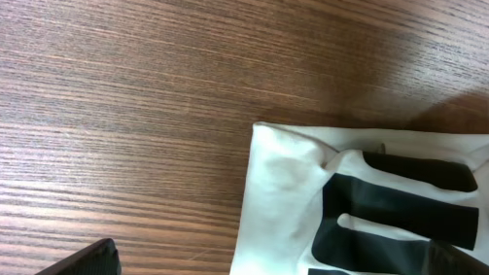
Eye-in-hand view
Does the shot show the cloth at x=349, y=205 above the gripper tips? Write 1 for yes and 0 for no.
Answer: 1.
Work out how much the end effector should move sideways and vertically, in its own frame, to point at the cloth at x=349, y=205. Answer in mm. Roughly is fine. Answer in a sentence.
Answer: The gripper should go 41 mm to the right and 32 mm down.
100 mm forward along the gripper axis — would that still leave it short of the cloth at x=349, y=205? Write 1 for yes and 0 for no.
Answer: 0
